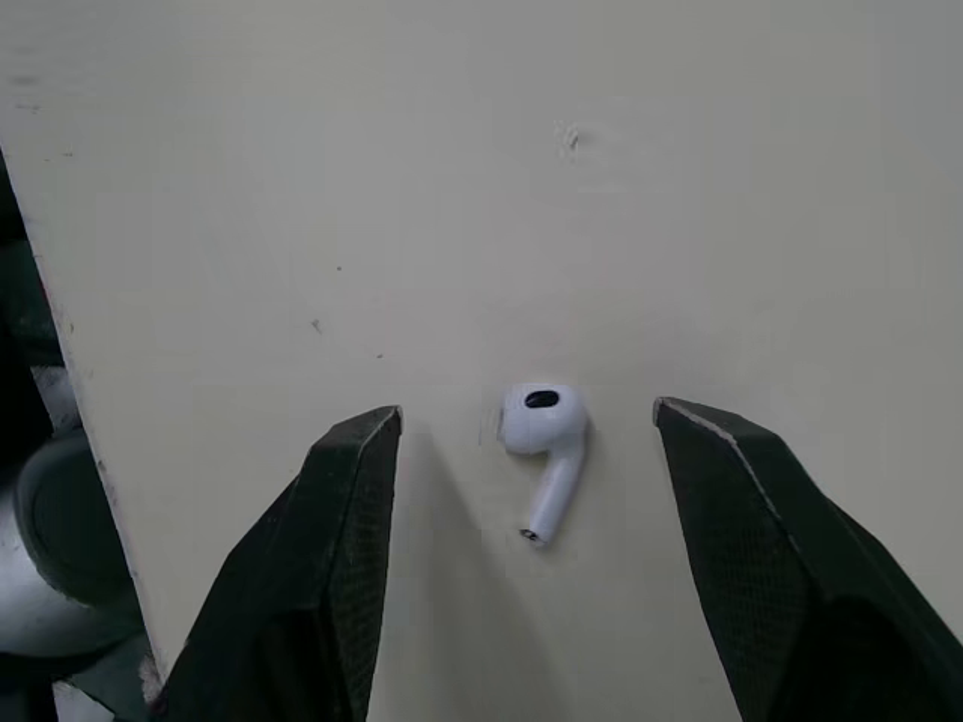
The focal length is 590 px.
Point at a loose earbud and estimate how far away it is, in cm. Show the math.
Position in the image: (539, 435)
Opposite edges: (543, 384), (543, 546)
Size in pixels = 546 − 384 = 162 px
Physical size ≈ 3.0 cm
Depth = focal length × physical size / size in pixels = 590 × 3.0 / 162 = 10.9 cm
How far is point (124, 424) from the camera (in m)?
0.12
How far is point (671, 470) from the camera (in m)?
0.10
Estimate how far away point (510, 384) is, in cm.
11.6
